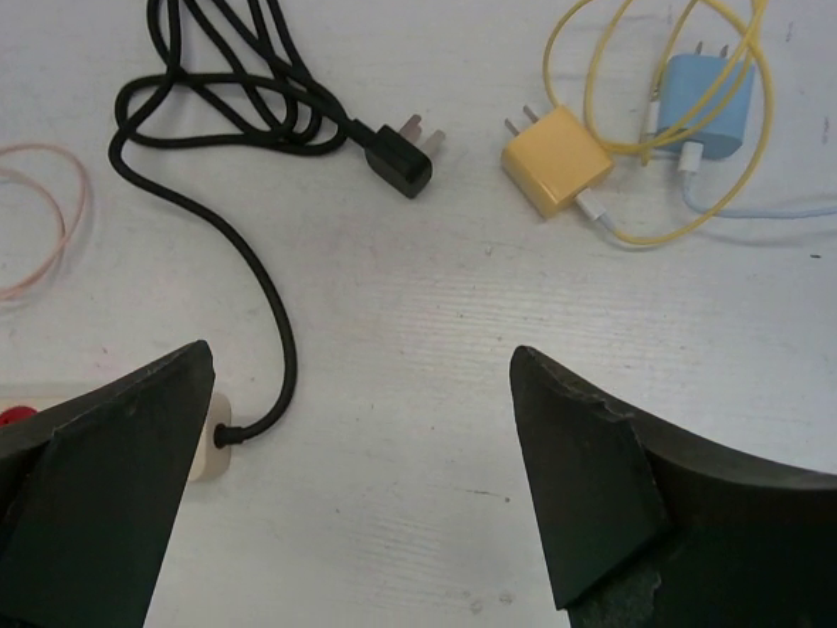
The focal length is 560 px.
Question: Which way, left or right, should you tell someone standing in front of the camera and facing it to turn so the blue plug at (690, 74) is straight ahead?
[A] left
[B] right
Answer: [A] left

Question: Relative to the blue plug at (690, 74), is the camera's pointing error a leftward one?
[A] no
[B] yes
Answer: [B] yes

